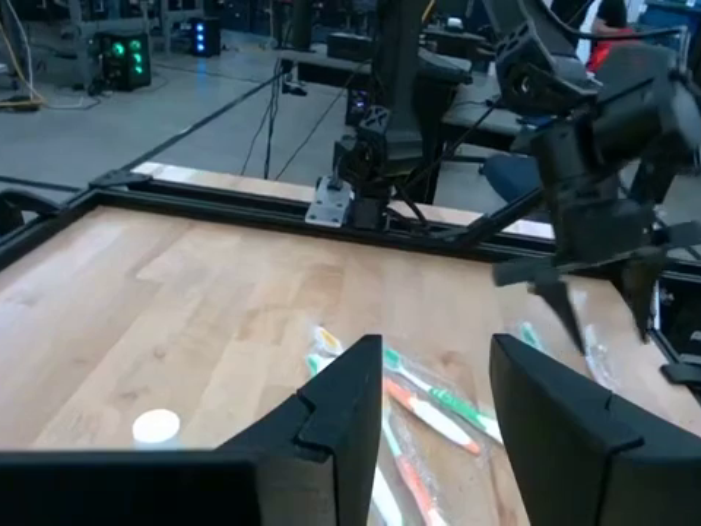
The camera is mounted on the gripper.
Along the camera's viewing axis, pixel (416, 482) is 34.0 centimeters out.
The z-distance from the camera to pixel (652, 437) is 5.8 centimeters.
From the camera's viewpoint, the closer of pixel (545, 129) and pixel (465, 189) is pixel (545, 129).
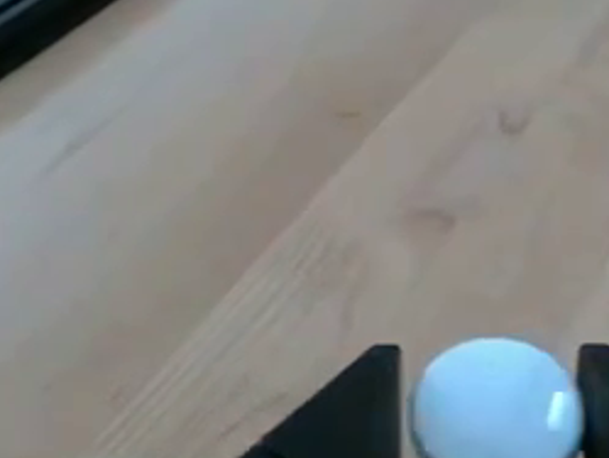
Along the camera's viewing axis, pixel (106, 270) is 25.5 centimeters out.
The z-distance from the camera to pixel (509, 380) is 10.0 centimeters.
